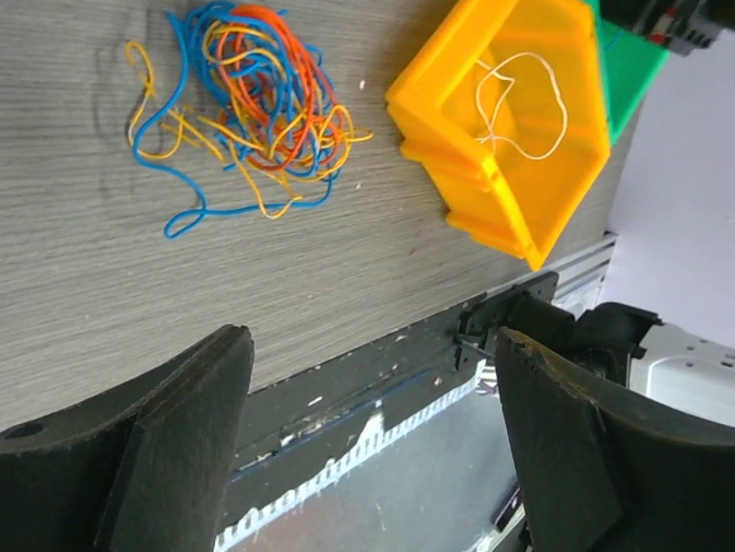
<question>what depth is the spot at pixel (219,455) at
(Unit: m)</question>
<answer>0.120 metres</answer>
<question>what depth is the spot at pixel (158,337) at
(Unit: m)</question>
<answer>0.259 metres</answer>
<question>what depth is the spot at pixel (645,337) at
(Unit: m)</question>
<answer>0.448 metres</answer>
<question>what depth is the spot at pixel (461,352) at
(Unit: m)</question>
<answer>0.499 metres</answer>
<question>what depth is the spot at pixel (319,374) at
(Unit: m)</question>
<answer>0.363 metres</answer>
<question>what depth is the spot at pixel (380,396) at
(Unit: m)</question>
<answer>0.429 metres</answer>
